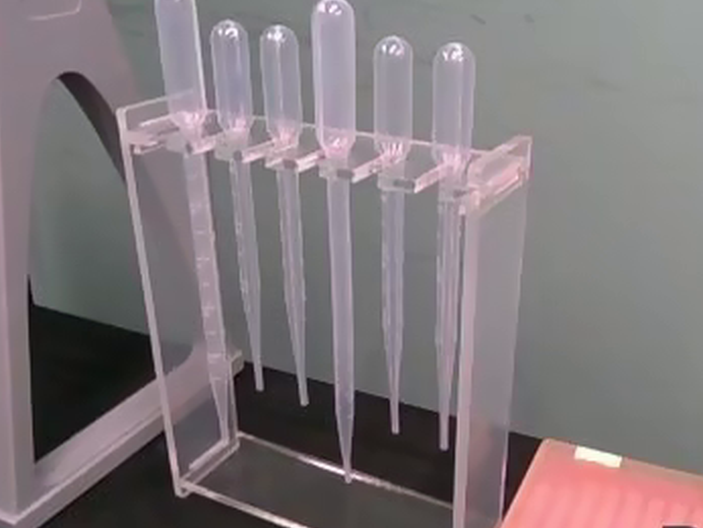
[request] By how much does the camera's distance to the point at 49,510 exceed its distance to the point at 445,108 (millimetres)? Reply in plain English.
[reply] The depth of the point at 49,510 exceeds that of the point at 445,108 by 114 millimeters.
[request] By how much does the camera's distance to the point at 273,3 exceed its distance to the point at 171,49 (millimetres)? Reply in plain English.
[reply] The depth of the point at 273,3 exceeds that of the point at 171,49 by 422 millimeters.
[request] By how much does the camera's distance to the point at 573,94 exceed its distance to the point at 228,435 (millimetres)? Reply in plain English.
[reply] The depth of the point at 573,94 exceeds that of the point at 228,435 by 235 millimeters.
